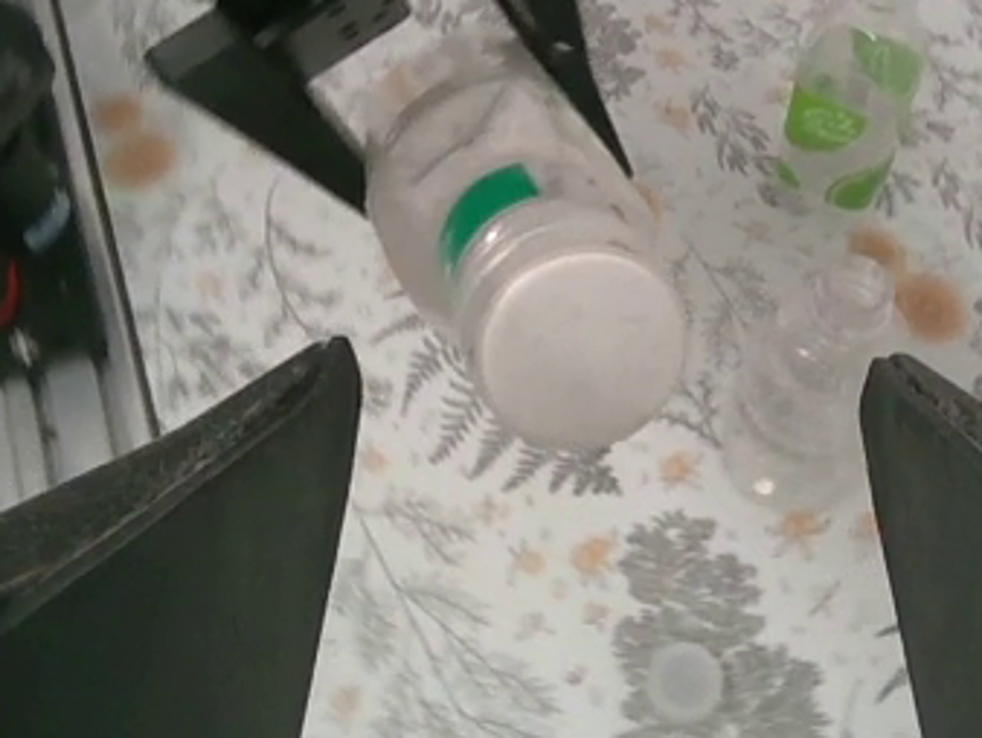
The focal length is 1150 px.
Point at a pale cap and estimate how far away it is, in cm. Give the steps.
Location: (684, 684)
Endpoints: (646, 682), (721, 682)
Apparent size = 721 - 646 = 75 px
Real size ≈ 3.2 cm
Distance = focal length * real size / apparent size = 1150 * 3.2 / 75 = 49.1 cm
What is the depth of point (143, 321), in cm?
57.7
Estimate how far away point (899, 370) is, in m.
0.136
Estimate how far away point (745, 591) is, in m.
0.509
